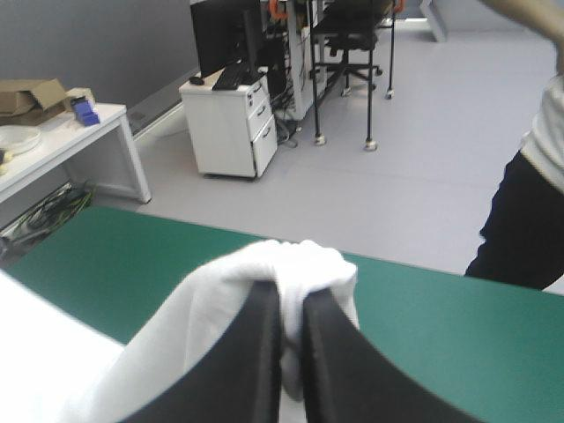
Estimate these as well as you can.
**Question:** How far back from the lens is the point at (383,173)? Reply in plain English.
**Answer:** The camera sees the point at (383,173) at a depth of 2604mm.

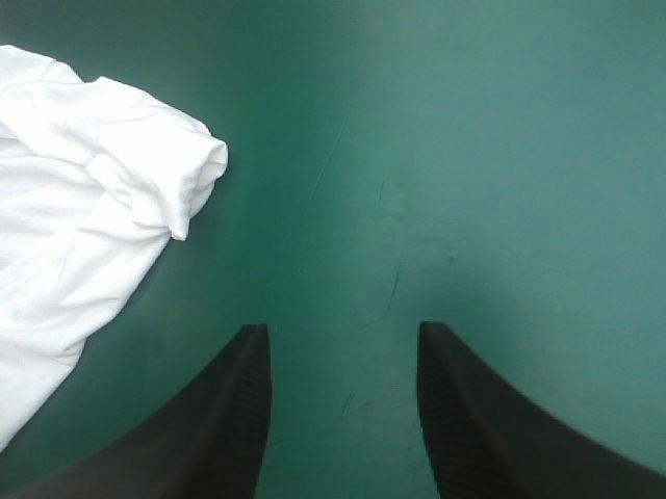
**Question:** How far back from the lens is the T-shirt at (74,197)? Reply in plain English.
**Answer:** The camera sees the T-shirt at (74,197) at a depth of 398mm.

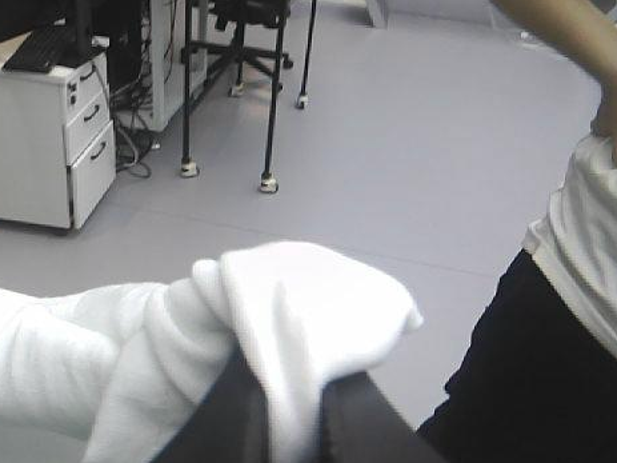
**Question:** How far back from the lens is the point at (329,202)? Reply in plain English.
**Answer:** The camera sees the point at (329,202) at a depth of 2704mm.

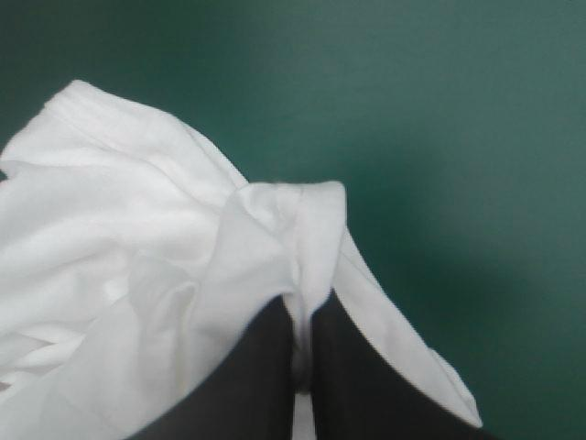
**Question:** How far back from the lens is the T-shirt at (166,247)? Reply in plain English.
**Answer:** The camera sees the T-shirt at (166,247) at a depth of 151mm.

